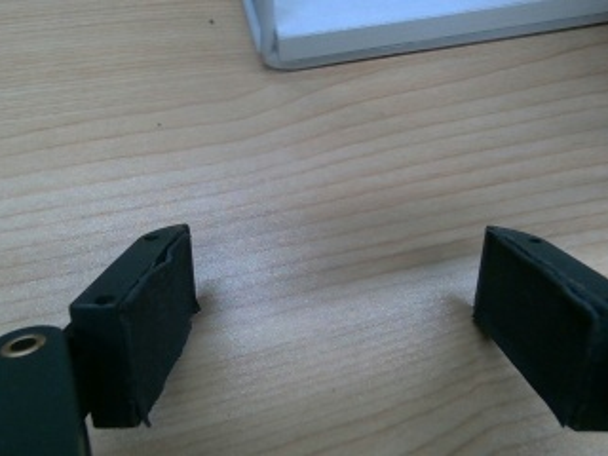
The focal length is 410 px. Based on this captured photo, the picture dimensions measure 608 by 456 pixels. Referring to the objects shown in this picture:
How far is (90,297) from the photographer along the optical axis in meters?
0.063

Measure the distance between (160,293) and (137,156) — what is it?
0.229 ft

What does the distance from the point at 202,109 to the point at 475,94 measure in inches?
3.71

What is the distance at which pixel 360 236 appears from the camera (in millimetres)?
116

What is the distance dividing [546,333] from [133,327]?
70 mm

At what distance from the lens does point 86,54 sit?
151 mm

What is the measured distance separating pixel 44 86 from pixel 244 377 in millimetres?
124

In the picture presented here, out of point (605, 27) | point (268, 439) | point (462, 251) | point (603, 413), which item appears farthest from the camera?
point (605, 27)

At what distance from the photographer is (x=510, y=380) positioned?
0.098 meters

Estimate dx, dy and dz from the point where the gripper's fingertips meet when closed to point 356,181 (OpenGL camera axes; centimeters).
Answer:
(0.9, 2.2, -1.2)

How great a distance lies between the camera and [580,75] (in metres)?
0.150

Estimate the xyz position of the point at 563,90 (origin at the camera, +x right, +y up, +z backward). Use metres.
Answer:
(0.091, 0.048, -0.146)

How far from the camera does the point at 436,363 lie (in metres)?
0.100

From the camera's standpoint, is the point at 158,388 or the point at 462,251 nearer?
the point at 158,388

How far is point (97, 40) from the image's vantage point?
0.154 meters

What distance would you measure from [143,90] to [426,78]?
0.100 m

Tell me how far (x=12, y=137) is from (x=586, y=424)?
16.7 cm

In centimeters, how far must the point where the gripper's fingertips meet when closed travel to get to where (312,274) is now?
0.8

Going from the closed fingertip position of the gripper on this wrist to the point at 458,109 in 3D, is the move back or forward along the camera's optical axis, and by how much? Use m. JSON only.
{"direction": "forward", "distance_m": 0.027}

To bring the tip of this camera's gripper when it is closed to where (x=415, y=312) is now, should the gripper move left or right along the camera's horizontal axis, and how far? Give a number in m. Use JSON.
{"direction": "right", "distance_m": 0.021}

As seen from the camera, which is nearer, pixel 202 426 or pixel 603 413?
pixel 603 413

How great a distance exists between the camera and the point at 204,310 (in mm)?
105

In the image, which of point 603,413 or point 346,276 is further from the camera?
point 346,276

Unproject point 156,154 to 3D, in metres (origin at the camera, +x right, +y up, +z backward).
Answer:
(-0.046, 0.023, -0.129)

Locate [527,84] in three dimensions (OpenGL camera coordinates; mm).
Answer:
(79, 51, -147)

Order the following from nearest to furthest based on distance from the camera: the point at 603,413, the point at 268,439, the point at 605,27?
1. the point at 603,413
2. the point at 268,439
3. the point at 605,27

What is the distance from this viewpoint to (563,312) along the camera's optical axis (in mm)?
69
